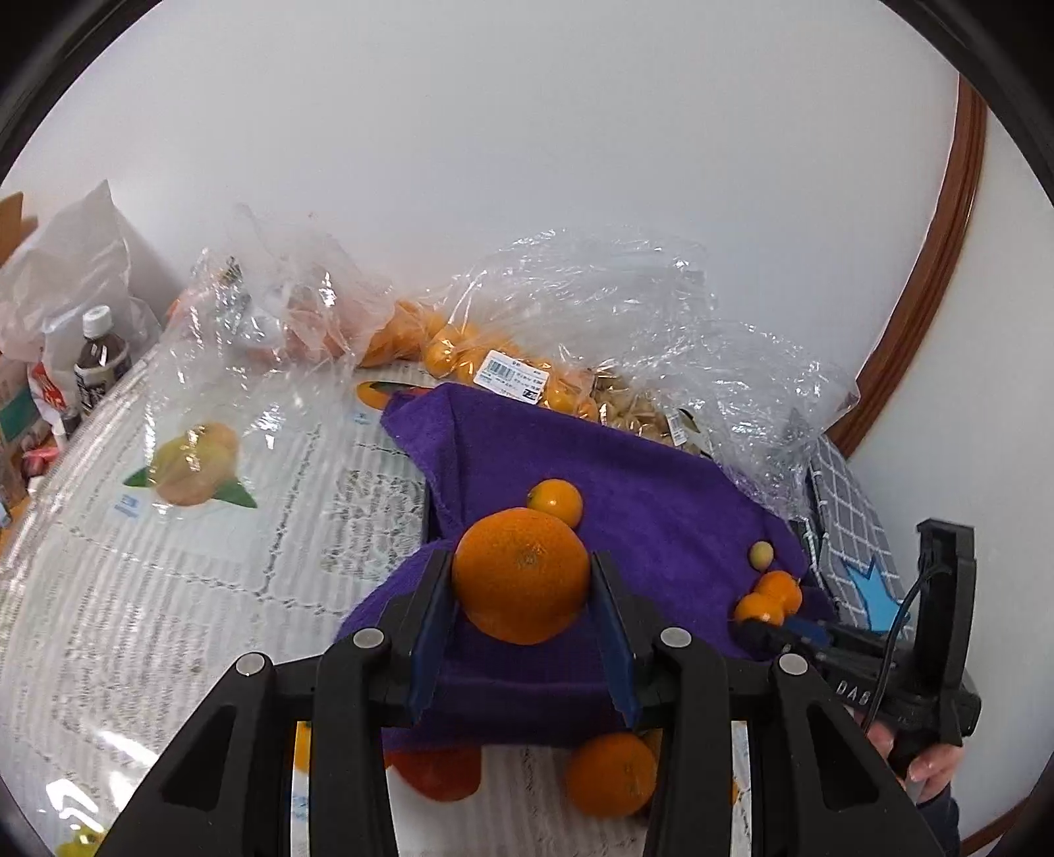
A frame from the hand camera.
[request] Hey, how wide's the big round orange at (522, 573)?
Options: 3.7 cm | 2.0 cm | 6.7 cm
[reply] 3.7 cm
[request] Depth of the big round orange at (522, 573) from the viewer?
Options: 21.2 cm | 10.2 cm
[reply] 10.2 cm
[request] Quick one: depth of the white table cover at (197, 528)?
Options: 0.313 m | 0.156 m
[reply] 0.156 m
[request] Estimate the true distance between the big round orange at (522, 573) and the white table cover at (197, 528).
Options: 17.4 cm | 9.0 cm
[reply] 17.4 cm
